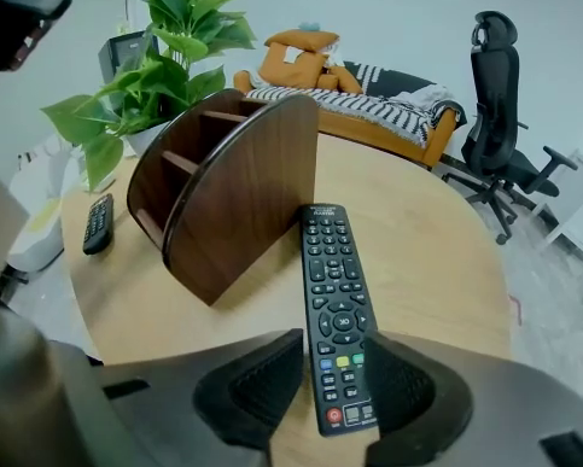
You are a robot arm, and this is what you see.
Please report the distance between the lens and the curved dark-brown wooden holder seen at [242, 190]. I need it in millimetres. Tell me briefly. The camera is 119 mm from the curved dark-brown wooden holder seen at [242, 190].
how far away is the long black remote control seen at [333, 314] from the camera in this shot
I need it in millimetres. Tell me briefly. Maybe 117 mm.
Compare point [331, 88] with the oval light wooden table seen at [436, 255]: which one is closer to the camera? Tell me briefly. The oval light wooden table seen at [436, 255] is in front.
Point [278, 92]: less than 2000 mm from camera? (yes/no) yes
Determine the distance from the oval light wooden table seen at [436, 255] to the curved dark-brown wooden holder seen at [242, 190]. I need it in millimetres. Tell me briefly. Roughly 201 mm.
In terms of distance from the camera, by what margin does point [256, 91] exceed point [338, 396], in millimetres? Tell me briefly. I'd say 1235 mm.
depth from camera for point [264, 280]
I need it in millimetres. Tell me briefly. Its depth is about 158 mm.
